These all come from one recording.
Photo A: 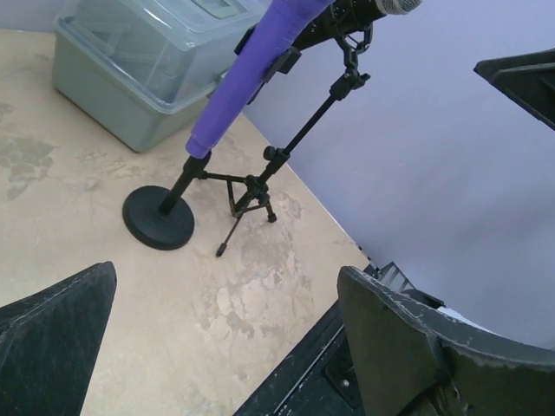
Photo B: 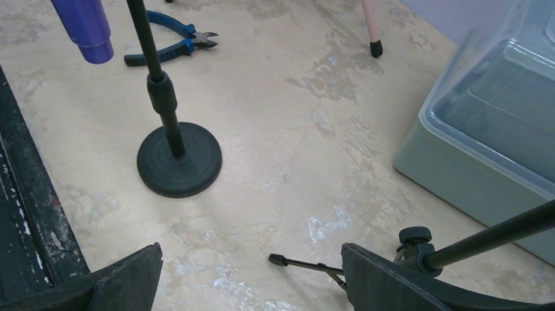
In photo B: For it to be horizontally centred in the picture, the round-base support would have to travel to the right.
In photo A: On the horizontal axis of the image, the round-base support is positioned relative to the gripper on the left.
